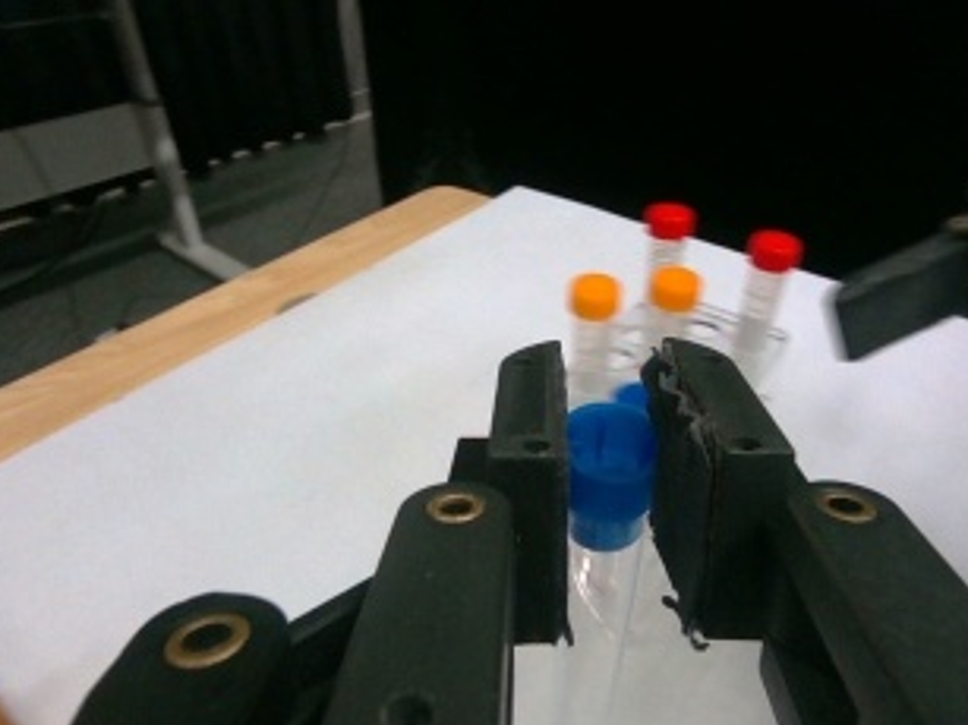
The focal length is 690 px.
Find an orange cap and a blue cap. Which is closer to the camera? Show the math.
Orange cap: pixel (594, 297), depth ≈ 27.7 cm
Blue cap: pixel (613, 439), depth ≈ 9.1 cm
Depths: 9.1 < 27.7
Closer: blue cap
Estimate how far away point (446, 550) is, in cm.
6.1
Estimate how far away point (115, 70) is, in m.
1.802
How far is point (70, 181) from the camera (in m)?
1.525
